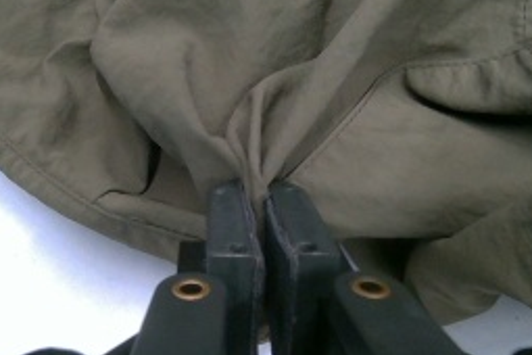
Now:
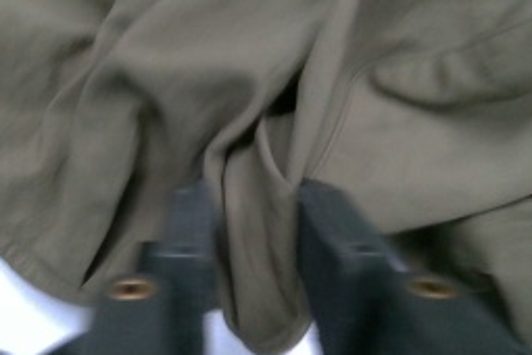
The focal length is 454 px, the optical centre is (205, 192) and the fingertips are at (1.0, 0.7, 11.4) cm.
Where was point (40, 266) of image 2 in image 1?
[50, 180]
